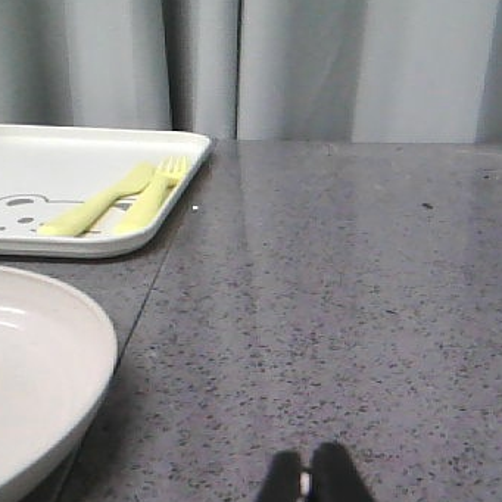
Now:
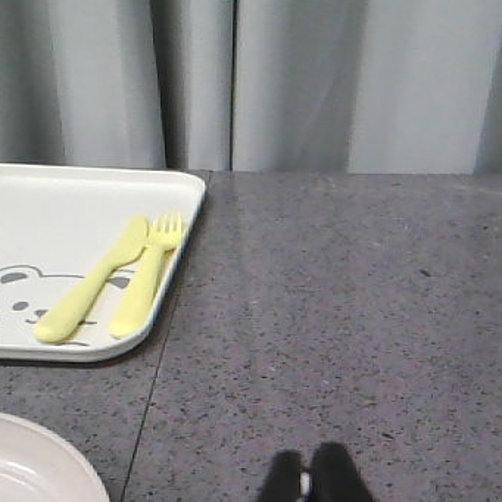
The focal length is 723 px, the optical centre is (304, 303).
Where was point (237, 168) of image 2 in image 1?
[242, 137]
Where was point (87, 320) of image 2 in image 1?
[91, 230]
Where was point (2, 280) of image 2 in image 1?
[8, 203]
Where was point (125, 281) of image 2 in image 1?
[129, 205]
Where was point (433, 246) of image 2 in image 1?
[435, 189]
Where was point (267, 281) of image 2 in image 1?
[270, 210]
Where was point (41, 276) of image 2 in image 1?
[47, 201]
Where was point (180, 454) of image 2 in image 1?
[182, 320]
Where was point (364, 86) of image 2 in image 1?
[366, 57]
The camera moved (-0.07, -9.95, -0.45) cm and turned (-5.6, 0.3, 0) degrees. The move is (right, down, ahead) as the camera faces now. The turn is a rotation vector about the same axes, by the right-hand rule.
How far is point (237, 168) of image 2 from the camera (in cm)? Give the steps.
In image 1: (242, 137)
Lens distortion: small
Corrected for the turn = (242, 137) rotated by (5.6, -0.3, 0) degrees = (236, 61)
Parallax in y = 61 - 168 = -107 px
Pixels from centre = 61 - 303 = -242 px
Depth = (focal length × move down - pixels from centre × move ahead) / parallax = (723 × (-9.95) - (-242) × (-0.45)) / (-107) = (-7193.85 - 108.9) / (-107) = -7302.75 / (-107) = 68.2 cm
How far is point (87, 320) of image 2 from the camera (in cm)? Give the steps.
In image 1: (91, 230)
Lens distortion: small
Corrected for the turn = (91, 230) rotated by (5.6, -0.3, 0) degrees = (84, 157)
Parallax in y = 157 - 320 = -163 px
Pixels from centre = 157 - 303 = -146 px
Depth = (focal length × move down - pixels from centre × move ahead) / parallax = (723 × (-9.95) - (-146) × (-0.45)) / (-163) = (-7193.85 - 65.7) / (-163) = -7259.55 / (-163) = 44.5 cm
